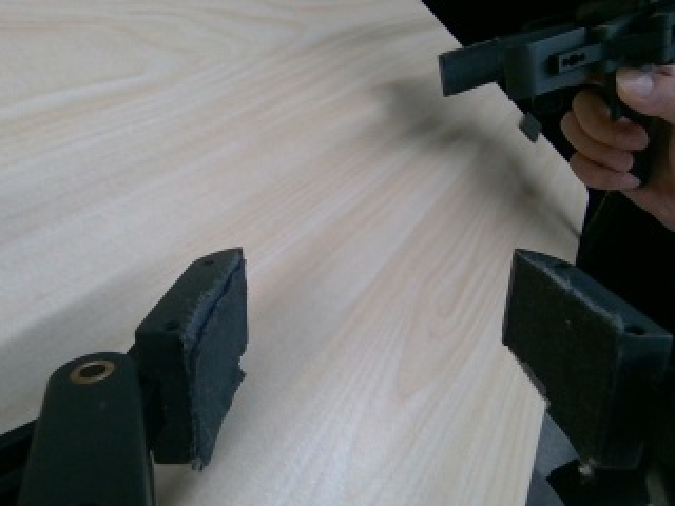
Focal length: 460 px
point [11, 407] depth (from camera) ... 10.3 cm
distance from point [365, 148] to point [83, 140] ... 13.9 cm
depth to point [83, 140] ... 14.9 cm
point [26, 310]–point [233, 230] distance ... 6.9 cm
camera depth of point [26, 310] ... 11.5 cm
Euclidean point [201, 176]–point [11, 407] ... 9.6 cm
point [431, 117] range from camera ... 31.1 cm
